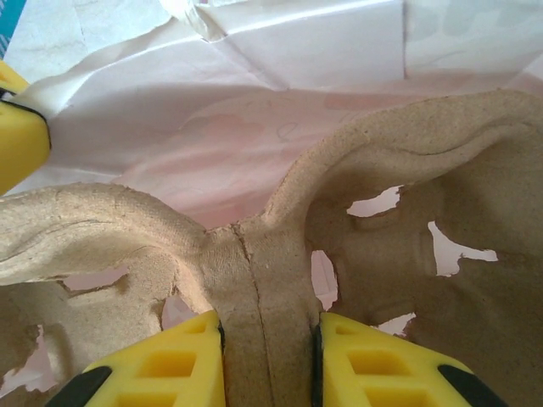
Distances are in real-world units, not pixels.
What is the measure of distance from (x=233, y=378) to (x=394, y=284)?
0.221 feet

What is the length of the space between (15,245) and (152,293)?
0.137 ft

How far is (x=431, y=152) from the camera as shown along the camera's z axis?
0.279ft

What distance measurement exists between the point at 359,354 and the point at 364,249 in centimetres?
4.7

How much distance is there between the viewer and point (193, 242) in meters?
0.076

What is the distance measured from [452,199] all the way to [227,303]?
0.086 m

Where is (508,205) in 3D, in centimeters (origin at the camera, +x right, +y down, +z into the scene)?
(7.7, 0.0, 10.6)

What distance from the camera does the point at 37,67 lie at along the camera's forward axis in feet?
1.525

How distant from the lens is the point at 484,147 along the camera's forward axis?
87mm

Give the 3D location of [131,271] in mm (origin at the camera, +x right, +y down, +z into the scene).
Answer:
(-43, 22, 106)

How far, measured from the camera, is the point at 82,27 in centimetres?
43.1

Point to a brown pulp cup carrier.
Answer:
[425, 186]

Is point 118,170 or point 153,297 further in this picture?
point 118,170

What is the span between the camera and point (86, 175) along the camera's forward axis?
127 millimetres

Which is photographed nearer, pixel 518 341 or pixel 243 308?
pixel 243 308

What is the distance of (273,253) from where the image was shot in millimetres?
79

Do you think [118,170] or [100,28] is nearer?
[118,170]

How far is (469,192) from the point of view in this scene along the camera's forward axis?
110mm
